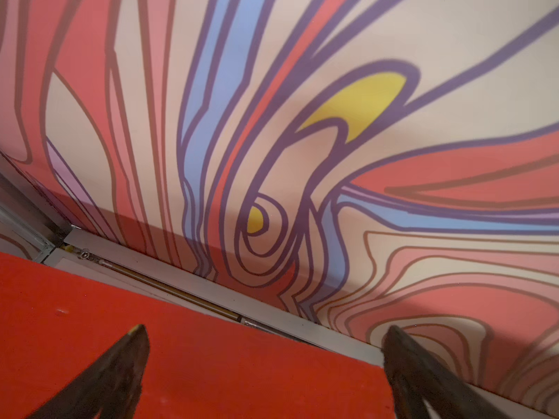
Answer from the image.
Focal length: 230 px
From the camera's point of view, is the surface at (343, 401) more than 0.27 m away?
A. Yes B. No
B. No
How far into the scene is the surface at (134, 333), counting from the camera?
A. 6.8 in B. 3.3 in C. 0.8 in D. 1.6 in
B. 3.3 in
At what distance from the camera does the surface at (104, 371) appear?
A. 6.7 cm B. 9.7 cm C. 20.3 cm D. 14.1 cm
A. 6.7 cm
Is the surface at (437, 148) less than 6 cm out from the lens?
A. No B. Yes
A. No
